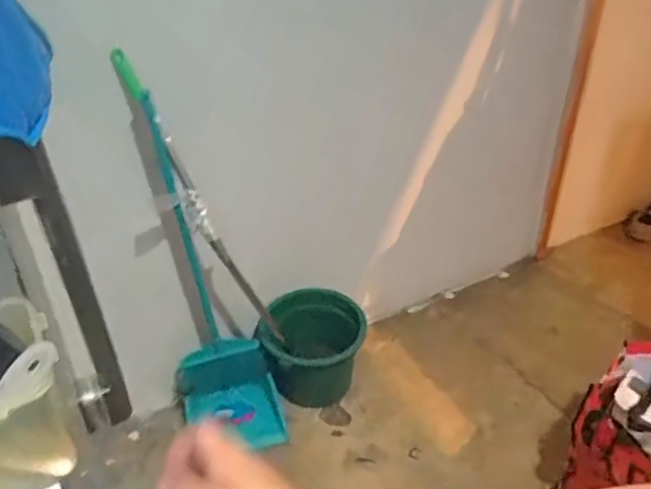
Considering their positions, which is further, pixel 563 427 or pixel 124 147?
pixel 563 427

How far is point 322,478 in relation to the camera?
1444 millimetres

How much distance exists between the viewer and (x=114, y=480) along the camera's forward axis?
1495mm

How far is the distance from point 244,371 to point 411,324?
60.3 cm

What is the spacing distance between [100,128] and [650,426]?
1.230 meters

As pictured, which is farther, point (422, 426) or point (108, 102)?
point (422, 426)

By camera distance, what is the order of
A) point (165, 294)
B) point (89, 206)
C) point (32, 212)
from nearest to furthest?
point (32, 212), point (89, 206), point (165, 294)

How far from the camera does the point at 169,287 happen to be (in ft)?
4.922

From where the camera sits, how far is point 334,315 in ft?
5.448

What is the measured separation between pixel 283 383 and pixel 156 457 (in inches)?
15.26

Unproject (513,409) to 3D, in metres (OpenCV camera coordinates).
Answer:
(0.516, 0.454, 1.694)

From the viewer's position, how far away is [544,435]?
1.565 meters

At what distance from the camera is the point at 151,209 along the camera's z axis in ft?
4.430

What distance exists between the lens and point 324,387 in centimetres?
168.8

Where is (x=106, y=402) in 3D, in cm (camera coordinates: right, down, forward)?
(-26.4, 19.1, 74.3)

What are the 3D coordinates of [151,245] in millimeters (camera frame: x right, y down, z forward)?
(-402, 1, 1421)

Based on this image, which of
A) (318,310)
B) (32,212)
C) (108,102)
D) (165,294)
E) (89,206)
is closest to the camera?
(32,212)

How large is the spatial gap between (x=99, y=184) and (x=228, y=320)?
0.501 metres

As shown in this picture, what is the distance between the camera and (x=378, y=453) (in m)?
1.614

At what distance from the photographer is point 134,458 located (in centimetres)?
159.8

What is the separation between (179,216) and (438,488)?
0.880 m

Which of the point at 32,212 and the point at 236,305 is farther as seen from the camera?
the point at 236,305

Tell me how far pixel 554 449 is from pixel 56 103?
140.9cm
